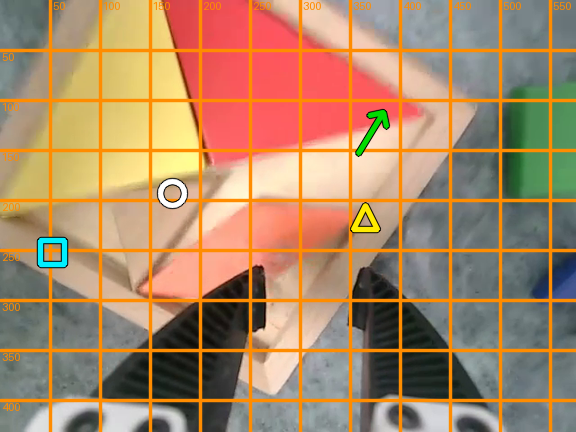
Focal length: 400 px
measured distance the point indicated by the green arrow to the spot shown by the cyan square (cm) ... 11.6
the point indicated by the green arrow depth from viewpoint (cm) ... 12.6
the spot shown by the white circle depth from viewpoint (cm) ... 13.2
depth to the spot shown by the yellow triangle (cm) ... 13.2
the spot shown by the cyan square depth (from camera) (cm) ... 13.3
